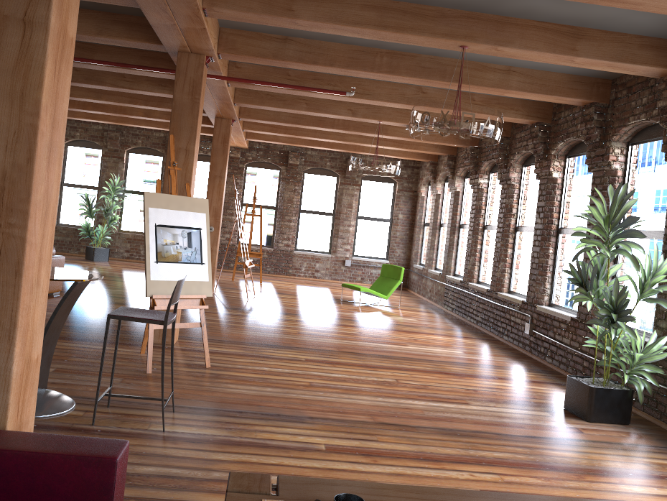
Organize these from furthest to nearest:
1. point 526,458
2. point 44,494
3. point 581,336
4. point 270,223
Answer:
point 270,223
point 581,336
point 526,458
point 44,494

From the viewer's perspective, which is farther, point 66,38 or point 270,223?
point 270,223

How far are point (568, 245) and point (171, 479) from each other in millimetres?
6226

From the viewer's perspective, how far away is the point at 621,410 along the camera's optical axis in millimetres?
5614

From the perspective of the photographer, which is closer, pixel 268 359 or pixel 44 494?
pixel 44 494

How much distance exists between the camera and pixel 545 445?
189 inches

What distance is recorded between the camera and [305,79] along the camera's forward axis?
26.8ft

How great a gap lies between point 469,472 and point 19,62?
3.39 metres

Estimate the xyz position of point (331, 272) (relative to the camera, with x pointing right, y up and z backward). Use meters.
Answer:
(-0.06, -0.54, -16.16)

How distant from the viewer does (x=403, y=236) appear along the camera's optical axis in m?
16.3

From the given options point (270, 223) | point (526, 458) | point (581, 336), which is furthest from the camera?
point (270, 223)

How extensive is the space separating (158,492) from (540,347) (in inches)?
243

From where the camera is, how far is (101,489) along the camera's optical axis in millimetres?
2150

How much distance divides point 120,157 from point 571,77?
38.0ft

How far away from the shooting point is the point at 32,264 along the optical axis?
93.9 inches

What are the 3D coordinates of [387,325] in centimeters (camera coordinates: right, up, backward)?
(83, -115, -988)

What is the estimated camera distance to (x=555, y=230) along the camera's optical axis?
8478 millimetres

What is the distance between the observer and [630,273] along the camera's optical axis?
6.74 meters

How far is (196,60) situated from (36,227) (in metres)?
4.65

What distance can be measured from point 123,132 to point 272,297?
665cm

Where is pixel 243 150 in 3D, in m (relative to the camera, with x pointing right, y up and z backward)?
(-2.26, 2.49, -15.74)

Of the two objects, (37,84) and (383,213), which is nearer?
(37,84)

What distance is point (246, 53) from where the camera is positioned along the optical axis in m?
6.65
